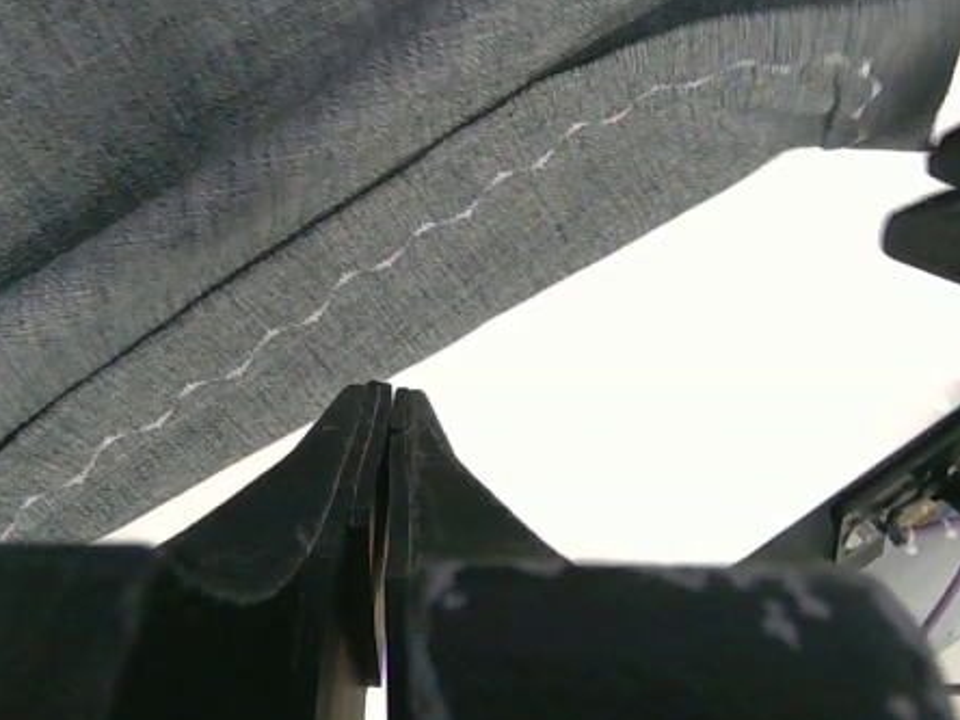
Query: Distance of the cloth at (102, 72) from the gripper fingertips?
Options: 8 cm | 1 cm | 4 cm | 2 cm
Result: 8 cm
